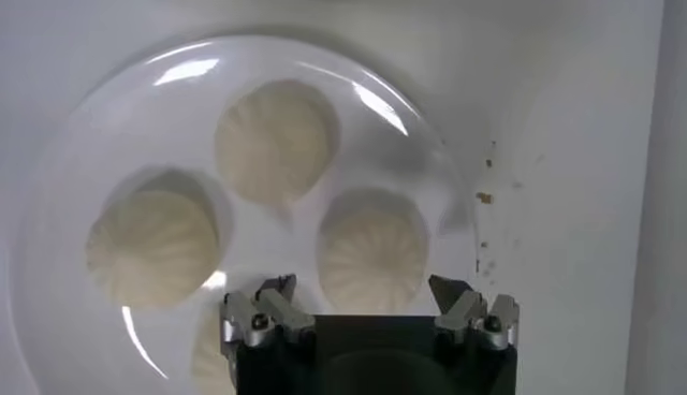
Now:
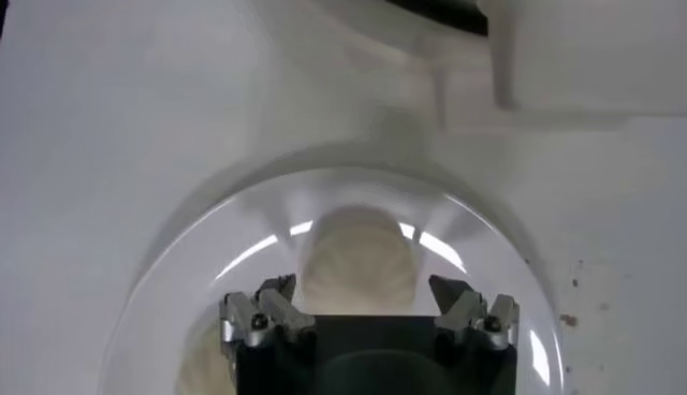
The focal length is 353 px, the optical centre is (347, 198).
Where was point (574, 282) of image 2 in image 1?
[488, 163]
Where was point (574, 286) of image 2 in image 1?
[489, 166]
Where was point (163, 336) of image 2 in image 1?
[79, 207]
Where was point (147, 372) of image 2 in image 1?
[64, 243]
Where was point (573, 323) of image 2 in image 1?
[489, 201]
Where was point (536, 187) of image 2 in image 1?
[447, 71]
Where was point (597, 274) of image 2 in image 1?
[509, 154]
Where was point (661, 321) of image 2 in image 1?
[570, 198]
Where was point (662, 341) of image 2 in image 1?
[571, 217]
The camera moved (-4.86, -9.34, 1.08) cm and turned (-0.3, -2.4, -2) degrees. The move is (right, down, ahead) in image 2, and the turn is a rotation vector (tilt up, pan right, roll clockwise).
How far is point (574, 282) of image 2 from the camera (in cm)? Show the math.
In image 1: (488, 163)
Lens distortion: small
With the camera's turn undone = (488, 163) rotated by (0.3, 2.4, 2) degrees = (507, 166)
Disparity in y = 166 - 282 = -116 px
Pixels from centre = 166 - 198 = -32 px
Depth = (focal length * move down - pixels from centre * move ahead) / disparity = (353 * (-9.34) - (-32) * 1.08) / (-116) = (-3297.02 - (-34.56)) / (-116) = -3262.46 / (-116) = 28.1 cm
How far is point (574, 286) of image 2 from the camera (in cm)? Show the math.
In image 1: (489, 166)
Lens distortion: small
With the camera's turn undone = (489, 166) rotated by (0.3, 2.4, 2) degrees = (508, 169)
Disparity in y = 169 - 286 = -117 px
Pixels from centre = 169 - 198 = -29 px
Depth = (focal length * move down - pixels from centre * move ahead) / disparity = (353 * (-9.34) - (-29) * 1.08) / (-117) = (-3297.02 - (-31.32)) / (-117) = -3265.7 / (-117) = 27.9 cm
